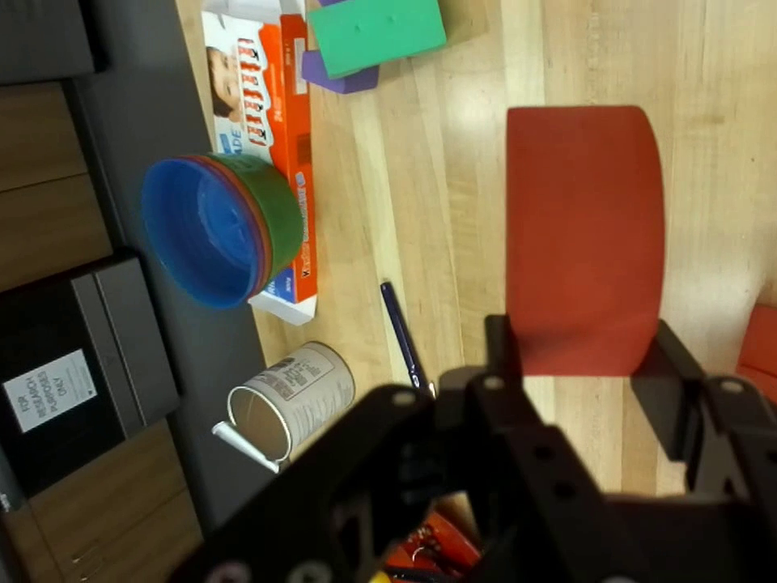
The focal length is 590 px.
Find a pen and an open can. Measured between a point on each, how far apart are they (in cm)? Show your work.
Pen: at (401, 331), depth ≈ 49.9 cm
Open can: at (303, 397), depth ≈ 52.0 cm
Offset in the image plane ≈ 10.7 cm
Depth offset = 52.0 - 49.9 = 2.1 cm
Total distance = sqrt(offset in the image plane^2 + depth offset^2) = sqrt(10.7^2 + 2.1^2) = 10.9 cm
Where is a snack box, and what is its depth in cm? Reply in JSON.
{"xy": [278, 138], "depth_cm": 45.7}
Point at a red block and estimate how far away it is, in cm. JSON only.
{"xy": [585, 235], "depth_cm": 14.5}
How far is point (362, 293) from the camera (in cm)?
51.6
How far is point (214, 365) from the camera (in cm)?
259.0
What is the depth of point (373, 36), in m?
0.345
